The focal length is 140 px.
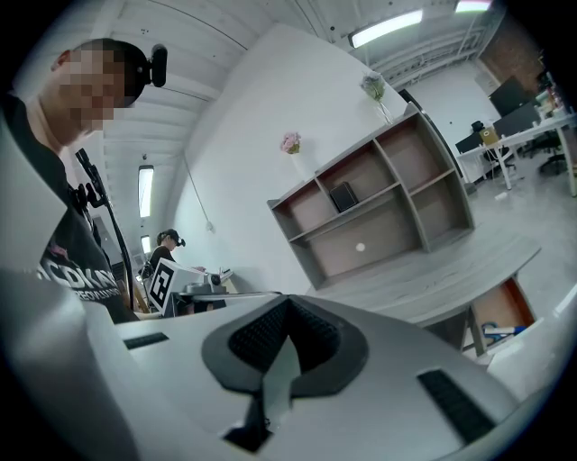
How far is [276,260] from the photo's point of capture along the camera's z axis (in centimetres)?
105.3

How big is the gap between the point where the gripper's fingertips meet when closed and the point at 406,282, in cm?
53.6

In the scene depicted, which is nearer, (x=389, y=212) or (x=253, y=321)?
(x=253, y=321)

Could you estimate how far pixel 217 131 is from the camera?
105.3 cm

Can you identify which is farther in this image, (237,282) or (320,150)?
(237,282)

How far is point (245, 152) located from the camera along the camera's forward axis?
0.947 m

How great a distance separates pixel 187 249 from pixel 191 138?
175.5cm

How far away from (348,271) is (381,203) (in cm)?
41.9

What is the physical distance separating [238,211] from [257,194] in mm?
268

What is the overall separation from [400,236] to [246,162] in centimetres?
111.4

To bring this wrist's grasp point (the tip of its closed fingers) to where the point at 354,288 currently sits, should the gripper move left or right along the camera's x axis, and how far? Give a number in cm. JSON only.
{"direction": "right", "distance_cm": 30.9}

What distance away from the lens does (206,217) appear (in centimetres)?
144.1

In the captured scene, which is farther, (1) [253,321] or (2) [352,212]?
(2) [352,212]

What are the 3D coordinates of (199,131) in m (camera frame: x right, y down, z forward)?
(-1.026, -1.154, 1.204)

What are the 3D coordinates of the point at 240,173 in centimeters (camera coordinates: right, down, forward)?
(-38.9, -46.3, 102.2)

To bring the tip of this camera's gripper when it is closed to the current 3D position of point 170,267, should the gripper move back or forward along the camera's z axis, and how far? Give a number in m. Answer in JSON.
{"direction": "forward", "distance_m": 0.034}

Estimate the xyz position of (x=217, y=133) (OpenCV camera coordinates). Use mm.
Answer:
(-678, -931, 1061)

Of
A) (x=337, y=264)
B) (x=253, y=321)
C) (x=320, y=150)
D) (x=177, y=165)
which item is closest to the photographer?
(x=253, y=321)

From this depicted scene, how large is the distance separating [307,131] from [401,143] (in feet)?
1.638

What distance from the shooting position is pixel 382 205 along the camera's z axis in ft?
1.919

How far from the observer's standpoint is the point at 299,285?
0.998m

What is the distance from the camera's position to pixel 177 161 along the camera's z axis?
1596 mm

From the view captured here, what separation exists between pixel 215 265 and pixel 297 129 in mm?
1693

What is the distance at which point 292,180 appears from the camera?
81.6 cm

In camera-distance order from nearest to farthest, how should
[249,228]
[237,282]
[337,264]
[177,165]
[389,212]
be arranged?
1. [389,212]
2. [337,264]
3. [249,228]
4. [237,282]
5. [177,165]

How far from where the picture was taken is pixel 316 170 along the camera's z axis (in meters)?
0.671

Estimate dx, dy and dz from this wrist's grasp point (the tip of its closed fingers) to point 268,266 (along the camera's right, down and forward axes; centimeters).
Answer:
(-16.2, 24.4, 100.7)
